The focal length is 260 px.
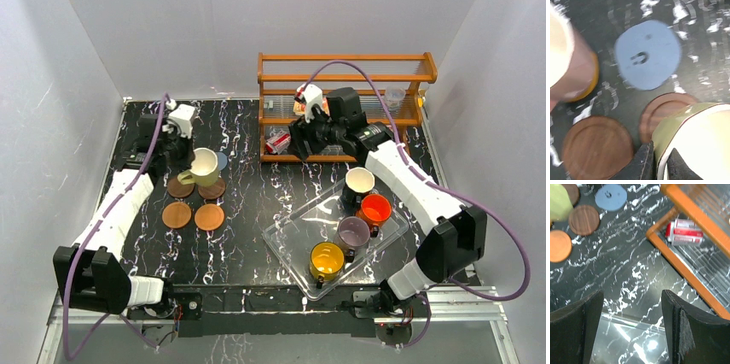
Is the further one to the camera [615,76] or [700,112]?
[615,76]

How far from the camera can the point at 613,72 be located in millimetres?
338

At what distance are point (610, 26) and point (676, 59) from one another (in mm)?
95

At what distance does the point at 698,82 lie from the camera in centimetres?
32.7

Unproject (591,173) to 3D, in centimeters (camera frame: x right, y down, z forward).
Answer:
(-6.1, 10.4, 31.7)

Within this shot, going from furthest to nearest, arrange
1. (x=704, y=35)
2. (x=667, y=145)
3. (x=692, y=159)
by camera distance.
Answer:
(x=704, y=35)
(x=692, y=159)
(x=667, y=145)

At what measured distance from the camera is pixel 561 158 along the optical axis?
328 mm

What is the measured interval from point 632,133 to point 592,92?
0.237 ft

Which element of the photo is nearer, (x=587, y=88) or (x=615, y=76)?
(x=587, y=88)

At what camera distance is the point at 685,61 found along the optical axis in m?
0.332

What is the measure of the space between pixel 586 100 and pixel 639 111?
0.069 m

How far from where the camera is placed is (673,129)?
0.135 meters

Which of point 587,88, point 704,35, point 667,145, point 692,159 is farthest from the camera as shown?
point 704,35

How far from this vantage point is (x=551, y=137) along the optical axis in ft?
1.093

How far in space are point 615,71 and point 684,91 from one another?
0.092 m

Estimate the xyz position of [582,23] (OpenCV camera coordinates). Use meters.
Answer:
(-0.073, -0.085, 0.349)

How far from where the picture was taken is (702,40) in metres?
0.334

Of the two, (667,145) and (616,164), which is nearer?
(667,145)

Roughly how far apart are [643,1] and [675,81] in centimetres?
11.2

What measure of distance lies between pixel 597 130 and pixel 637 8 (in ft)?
0.539

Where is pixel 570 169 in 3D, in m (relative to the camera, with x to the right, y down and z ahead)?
(-0.087, 0.098, 0.319)

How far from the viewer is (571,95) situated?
289 mm

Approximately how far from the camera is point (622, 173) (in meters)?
0.097
